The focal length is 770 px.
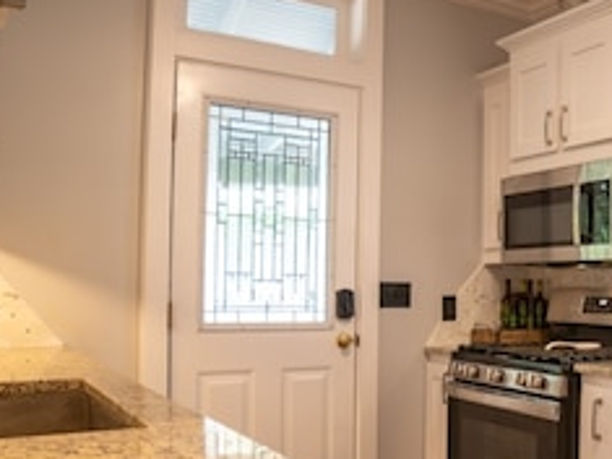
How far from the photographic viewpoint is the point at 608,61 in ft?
9.82

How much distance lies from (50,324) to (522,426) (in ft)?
5.94

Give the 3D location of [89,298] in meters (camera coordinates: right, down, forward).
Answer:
(-0.81, 0.28, 3.06)

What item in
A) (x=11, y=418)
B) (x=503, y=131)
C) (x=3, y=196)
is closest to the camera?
(x=11, y=418)

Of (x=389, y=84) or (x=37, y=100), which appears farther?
(x=389, y=84)

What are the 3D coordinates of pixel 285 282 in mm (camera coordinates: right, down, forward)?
(-75, 240, 3359)

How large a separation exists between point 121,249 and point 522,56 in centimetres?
192

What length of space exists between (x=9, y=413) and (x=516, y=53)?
2628 mm

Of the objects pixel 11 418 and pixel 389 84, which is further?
pixel 389 84

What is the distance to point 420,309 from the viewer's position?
3649 millimetres

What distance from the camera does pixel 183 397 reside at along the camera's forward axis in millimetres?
3136

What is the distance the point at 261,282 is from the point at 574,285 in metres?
1.46

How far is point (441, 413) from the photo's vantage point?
335cm

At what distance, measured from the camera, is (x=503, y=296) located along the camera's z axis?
12.5ft

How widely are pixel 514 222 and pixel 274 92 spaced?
1214mm

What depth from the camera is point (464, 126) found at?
3840 mm

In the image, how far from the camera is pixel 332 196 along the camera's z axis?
11.4 ft

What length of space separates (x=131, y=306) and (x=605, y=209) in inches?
75.3

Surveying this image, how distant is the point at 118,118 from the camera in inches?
125

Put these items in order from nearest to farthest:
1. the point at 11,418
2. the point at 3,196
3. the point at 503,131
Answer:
the point at 11,418 < the point at 3,196 < the point at 503,131

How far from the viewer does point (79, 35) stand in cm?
313

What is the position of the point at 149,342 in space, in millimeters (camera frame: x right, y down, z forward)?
(-601, 457, 3103)

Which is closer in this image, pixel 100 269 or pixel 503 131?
pixel 100 269
